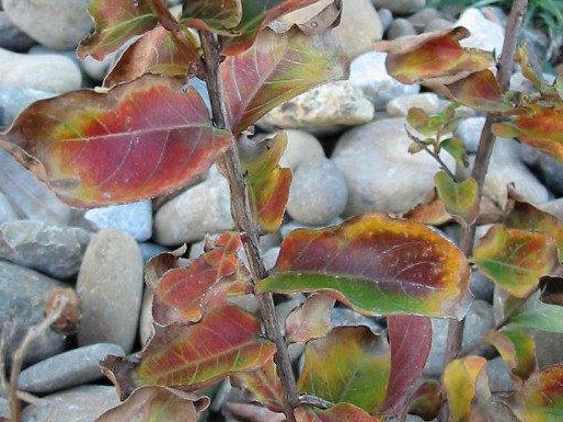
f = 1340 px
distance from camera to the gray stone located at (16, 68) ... 69 centimeters
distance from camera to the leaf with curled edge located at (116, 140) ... 35 centimeters
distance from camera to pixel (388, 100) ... 70 centimeters
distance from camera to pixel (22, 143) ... 34 centimeters
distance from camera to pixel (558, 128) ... 45 centimeters
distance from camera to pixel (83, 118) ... 35 centimeters
